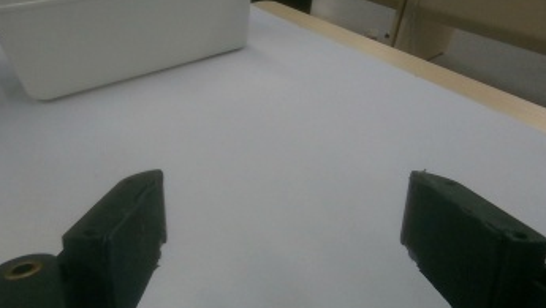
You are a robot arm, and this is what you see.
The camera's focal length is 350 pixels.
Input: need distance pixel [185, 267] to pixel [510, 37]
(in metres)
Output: They're about 1.71 m apart.
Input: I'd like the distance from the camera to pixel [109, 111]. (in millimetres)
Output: Its depth is about 327 mm.
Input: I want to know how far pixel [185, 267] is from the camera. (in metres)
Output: That's 0.20 m.
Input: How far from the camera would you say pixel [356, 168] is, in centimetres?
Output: 28 cm, roughly.
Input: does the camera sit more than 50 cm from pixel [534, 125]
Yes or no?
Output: no
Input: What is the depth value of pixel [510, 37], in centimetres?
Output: Pixel [510, 37] sits about 147 cm away.
